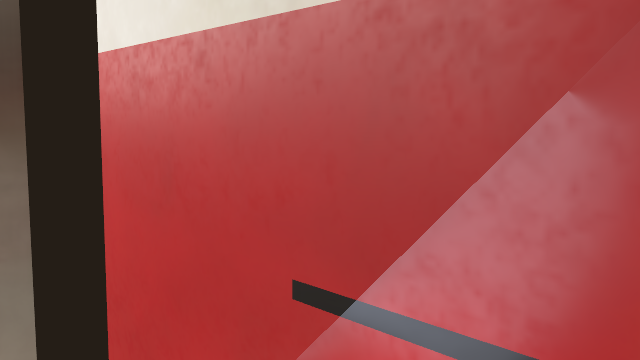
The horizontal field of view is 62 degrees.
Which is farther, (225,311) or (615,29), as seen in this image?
(225,311)

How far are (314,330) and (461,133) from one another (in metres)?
0.48

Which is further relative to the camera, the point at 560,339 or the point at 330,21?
the point at 330,21

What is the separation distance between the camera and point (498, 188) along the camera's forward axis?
2.348 feet

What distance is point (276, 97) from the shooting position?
40.72 inches

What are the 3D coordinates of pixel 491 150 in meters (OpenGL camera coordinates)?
(0.232, 0.040, -0.719)

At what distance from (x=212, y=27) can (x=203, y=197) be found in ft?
1.27

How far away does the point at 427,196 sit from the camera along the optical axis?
798 millimetres

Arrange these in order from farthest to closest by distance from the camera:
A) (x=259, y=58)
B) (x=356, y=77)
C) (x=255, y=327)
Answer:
(x=255, y=327) → (x=259, y=58) → (x=356, y=77)

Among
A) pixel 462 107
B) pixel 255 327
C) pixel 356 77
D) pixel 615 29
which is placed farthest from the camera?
pixel 255 327

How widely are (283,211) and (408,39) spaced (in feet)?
1.37

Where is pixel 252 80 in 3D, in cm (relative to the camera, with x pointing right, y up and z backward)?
(-13.8, 20.3, -108.5)

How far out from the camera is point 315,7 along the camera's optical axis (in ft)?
3.09

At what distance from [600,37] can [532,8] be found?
9.3cm

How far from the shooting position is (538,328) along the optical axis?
0.69 metres

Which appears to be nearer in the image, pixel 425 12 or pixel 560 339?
pixel 560 339

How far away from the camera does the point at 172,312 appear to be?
1.40 metres

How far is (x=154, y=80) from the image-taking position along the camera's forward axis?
1.38 meters

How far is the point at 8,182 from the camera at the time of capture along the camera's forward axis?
130.38 inches

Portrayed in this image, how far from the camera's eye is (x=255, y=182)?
1.10 m

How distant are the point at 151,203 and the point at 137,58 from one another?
15.55 inches

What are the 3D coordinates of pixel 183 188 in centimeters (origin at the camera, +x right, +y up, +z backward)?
(-33.7, -2.1, -131.2)

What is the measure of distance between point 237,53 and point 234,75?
0.152ft
